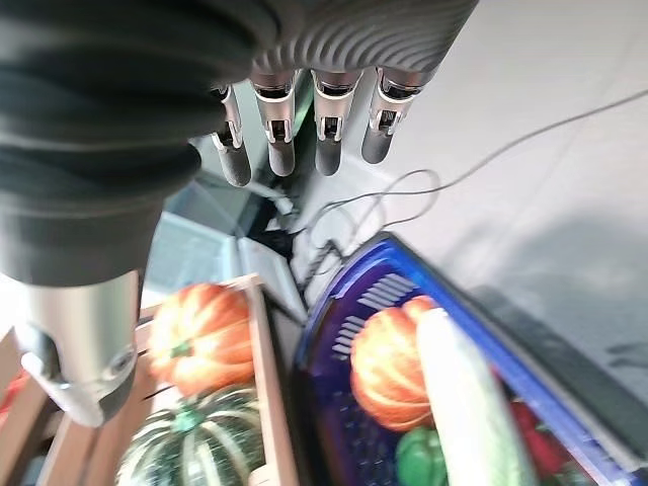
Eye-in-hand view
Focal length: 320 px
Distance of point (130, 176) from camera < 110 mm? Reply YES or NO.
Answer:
YES
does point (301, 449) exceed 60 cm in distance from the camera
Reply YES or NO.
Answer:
NO
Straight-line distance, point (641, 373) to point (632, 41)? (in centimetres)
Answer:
Looks like 69.0 cm.
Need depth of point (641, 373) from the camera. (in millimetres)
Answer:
Close to 479 mm.
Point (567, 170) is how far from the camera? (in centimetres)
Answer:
69.1 cm.
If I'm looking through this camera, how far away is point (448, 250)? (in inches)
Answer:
Estimated at 35.0 in.
